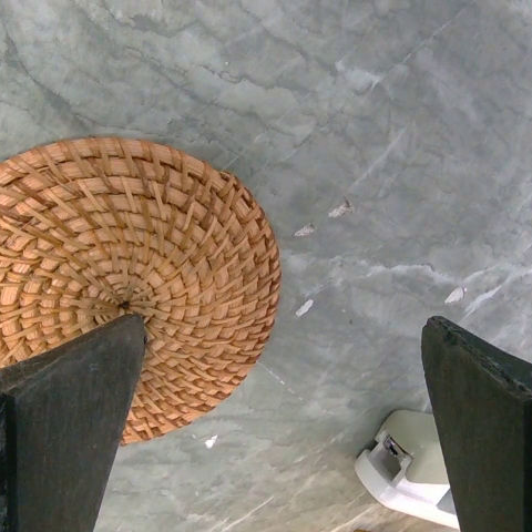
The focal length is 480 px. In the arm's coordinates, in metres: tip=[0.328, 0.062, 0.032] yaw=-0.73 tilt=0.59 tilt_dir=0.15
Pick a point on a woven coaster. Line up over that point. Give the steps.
Woven coaster: at (100, 229)
Spot straight below the gripper: (260, 295)
Error right in the picture ≈ -0.047 m
Error up in the picture ≈ 0.030 m
Picture right, in the arm's axes = (cos(yaw), sin(yaw)) = (cos(-0.73), sin(-0.73)) = (0.745, -0.667)
Picture up, in the arm's axes = (-sin(yaw), cos(yaw)) = (0.667, 0.745)
Move = error right · picture right + error up · picture up = -0.047 · (0.745, -0.667) + 0.030 · (0.667, 0.745) = (-0.015, 0.054) m
New position = tip + move = (0.328, 0.062) + (-0.015, 0.054) = (0.313, 0.116) m
Distance to move = √((-0.015)² + 0.054²) = 0.056 m
Already lined up (within 0.02 m)? 0.056 ≥ 0.02, so no
